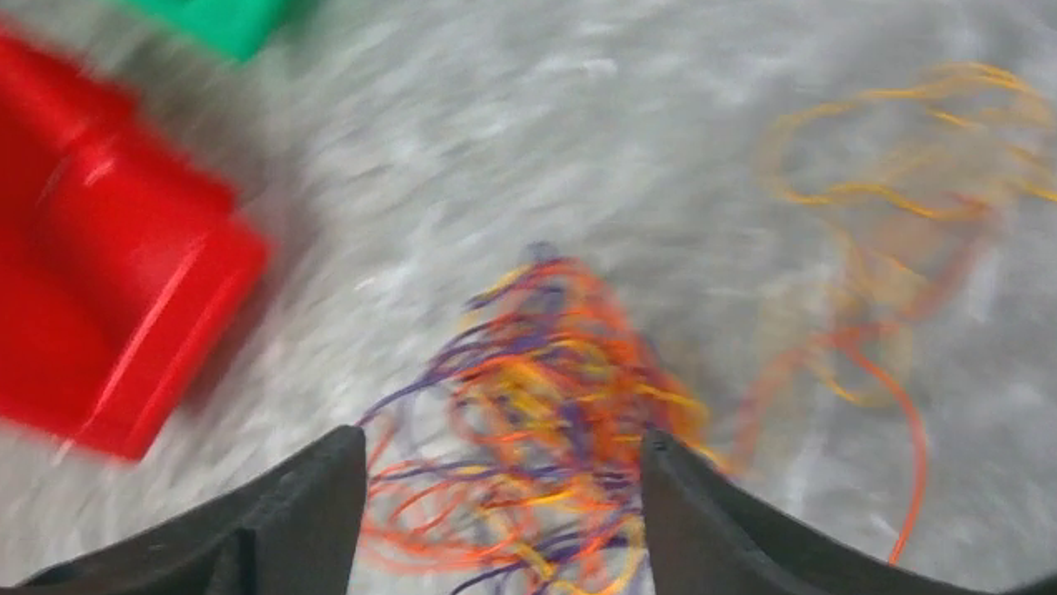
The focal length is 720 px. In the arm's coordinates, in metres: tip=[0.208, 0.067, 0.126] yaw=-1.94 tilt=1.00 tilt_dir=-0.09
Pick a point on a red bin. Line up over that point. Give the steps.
Red bin: pixel (65, 253)
Where the gripper would land: (645, 425)
Offset right in the image ≈ -0.304 m
Offset up in the image ≈ 0.086 m
Image right, in the arm's axes = (cos(yaw), sin(yaw)) = (cos(-1.94), sin(-1.94)) = (-0.361, -0.933)
Image up, in the arm's axes = (-sin(yaw), cos(yaw)) = (0.933, -0.361)
Move = offset right * image right + offset up * image up = -0.304 * (-0.361, -0.933) + 0.086 * (0.933, -0.361) = (0.190, 0.253) m
Goal = tip + move = (0.208, 0.067) + (0.190, 0.253) = (0.398, 0.320) m
Distance to move = sqrt(0.190^2 + 0.253^2) = 0.316 m
Lined up before the move (within 0.02 m)? 0.316 >= 0.02, so no
